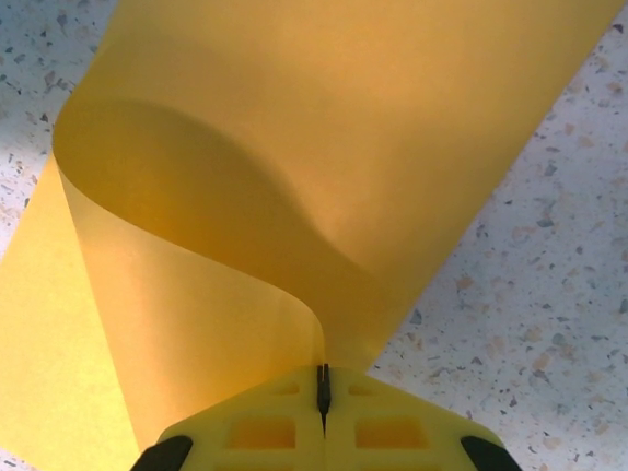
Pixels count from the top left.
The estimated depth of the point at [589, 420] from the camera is 10 cm.
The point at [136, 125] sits 10 cm from the camera.
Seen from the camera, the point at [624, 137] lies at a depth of 9 cm.
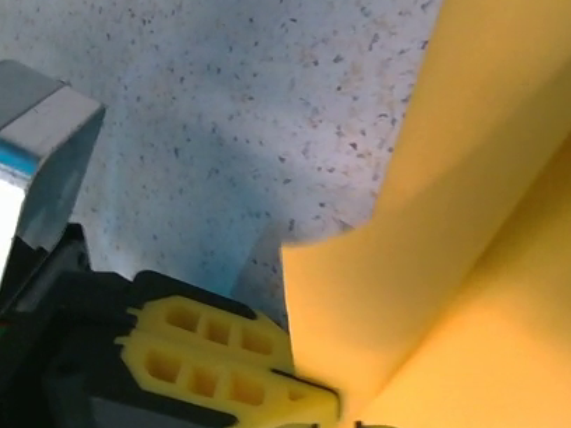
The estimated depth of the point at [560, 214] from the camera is 12 cm.
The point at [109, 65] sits 27 cm from the camera.
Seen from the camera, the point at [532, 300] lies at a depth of 12 cm.
